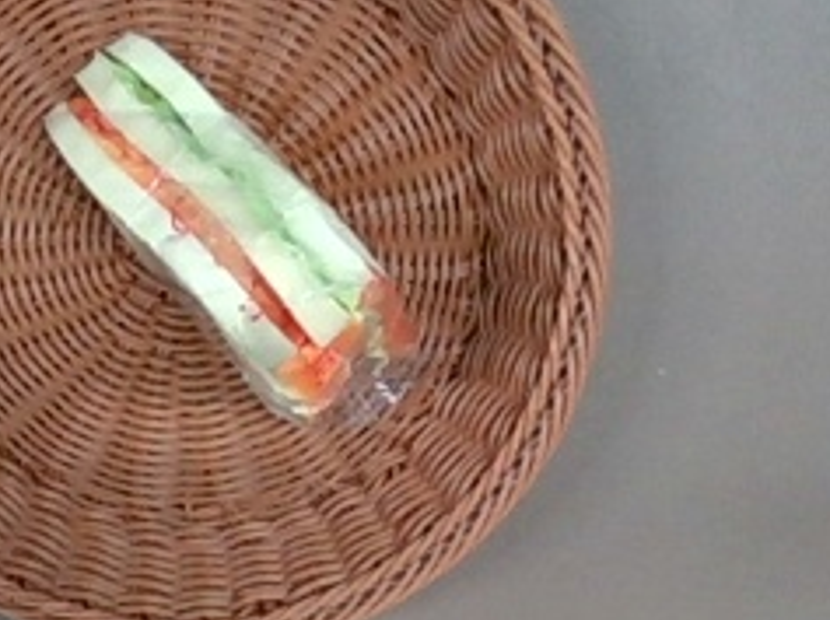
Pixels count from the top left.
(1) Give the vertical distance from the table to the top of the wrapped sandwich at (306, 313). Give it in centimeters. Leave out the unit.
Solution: 12.8
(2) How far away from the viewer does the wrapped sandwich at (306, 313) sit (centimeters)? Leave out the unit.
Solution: 40.3
